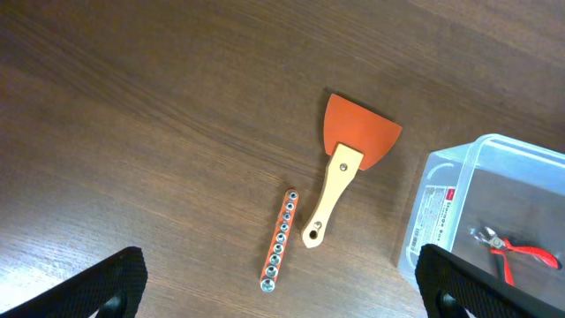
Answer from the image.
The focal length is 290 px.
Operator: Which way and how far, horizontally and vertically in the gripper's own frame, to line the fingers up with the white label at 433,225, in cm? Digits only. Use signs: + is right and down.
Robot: +15.9, +12.4
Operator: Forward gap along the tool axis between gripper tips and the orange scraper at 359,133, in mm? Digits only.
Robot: 260
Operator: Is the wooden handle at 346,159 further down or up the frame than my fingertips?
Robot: up
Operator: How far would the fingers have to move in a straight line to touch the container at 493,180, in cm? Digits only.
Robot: 39.5
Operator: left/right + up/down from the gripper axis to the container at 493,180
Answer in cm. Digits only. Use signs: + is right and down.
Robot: +27.8, +11.8
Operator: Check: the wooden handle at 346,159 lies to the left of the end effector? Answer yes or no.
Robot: no
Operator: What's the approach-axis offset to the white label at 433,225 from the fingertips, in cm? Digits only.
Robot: 17.1
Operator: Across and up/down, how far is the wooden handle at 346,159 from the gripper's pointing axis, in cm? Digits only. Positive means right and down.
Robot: +7.6, +8.0
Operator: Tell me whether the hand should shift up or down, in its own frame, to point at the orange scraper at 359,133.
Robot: down
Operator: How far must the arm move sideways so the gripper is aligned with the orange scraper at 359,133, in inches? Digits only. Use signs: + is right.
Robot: +3.7
